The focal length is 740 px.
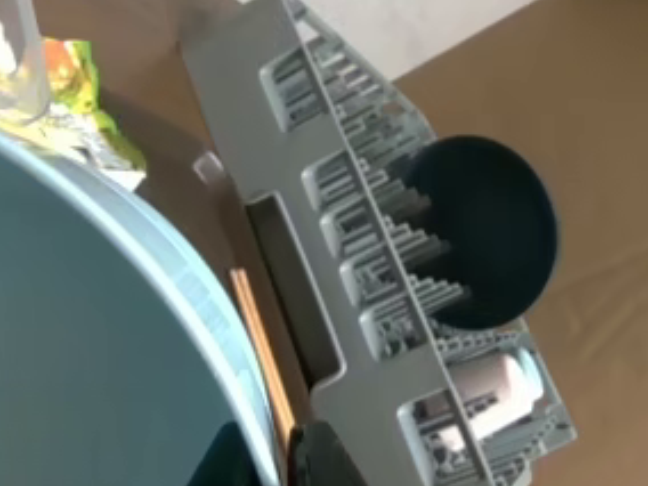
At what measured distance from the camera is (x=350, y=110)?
809 millimetres

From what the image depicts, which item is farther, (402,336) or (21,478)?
(402,336)

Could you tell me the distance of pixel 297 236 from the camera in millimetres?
569

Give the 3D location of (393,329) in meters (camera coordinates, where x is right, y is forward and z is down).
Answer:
(0.049, 0.547, 0.062)

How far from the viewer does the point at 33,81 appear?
0.760 ft

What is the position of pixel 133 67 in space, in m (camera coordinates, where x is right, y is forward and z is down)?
(-0.140, 0.531, -0.129)

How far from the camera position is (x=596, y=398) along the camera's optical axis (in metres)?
1.07

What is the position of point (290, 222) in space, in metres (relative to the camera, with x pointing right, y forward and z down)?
(-0.026, 0.571, -0.016)

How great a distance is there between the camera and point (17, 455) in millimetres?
133

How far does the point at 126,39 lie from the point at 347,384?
303 millimetres

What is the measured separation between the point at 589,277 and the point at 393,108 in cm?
39.7

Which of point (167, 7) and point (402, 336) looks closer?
point (402, 336)

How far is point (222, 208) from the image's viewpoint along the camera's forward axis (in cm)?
55.0

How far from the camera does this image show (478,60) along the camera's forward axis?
3.824 feet

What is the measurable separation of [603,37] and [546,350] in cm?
46.3

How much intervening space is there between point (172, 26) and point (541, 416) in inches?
24.09

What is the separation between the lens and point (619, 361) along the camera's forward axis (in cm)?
106.0

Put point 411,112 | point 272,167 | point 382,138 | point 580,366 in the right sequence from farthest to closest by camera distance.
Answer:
point 580,366 → point 411,112 → point 382,138 → point 272,167

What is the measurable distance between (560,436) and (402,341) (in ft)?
1.58

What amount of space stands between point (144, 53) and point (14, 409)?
473 mm

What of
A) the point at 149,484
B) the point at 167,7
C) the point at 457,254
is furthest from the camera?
the point at 457,254

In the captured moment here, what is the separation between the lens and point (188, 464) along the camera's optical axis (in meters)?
0.12

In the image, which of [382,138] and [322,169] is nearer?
[322,169]
